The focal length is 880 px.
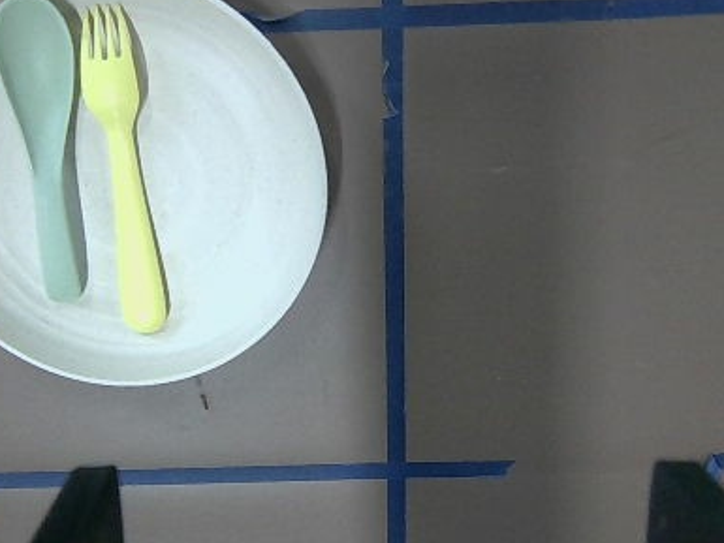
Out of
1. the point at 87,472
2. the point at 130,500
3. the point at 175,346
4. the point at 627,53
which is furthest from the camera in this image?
the point at 130,500

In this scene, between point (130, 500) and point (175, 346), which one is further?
point (130, 500)

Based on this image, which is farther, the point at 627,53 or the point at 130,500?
the point at 130,500

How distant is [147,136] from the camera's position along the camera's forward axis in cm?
41.8

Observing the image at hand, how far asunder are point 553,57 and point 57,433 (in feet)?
1.04

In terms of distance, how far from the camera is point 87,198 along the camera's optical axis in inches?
16.89

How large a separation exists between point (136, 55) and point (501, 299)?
214 millimetres

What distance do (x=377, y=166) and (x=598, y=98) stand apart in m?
0.11

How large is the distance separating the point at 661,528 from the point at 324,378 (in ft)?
1.07

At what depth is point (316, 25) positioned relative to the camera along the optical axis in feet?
1.34

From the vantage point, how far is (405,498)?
0.48 meters

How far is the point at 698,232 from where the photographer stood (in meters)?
0.44

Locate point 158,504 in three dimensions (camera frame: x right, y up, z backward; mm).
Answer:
(-112, -128, -479)

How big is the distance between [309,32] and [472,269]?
14.1 centimetres

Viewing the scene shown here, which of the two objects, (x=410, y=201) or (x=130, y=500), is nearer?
(x=410, y=201)

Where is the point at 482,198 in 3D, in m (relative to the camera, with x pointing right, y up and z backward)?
(0.058, 0.036, -0.433)

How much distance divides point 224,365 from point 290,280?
2.64 inches

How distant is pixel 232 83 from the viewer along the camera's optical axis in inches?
16.02

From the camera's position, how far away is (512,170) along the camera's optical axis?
0.43 m

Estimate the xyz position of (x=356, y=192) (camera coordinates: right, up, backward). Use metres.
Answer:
(-0.003, 0.039, -0.432)

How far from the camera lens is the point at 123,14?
0.39 meters

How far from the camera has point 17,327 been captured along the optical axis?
1.417 ft

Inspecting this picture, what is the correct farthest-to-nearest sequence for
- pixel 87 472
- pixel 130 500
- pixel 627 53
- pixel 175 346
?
pixel 130 500, pixel 175 346, pixel 627 53, pixel 87 472
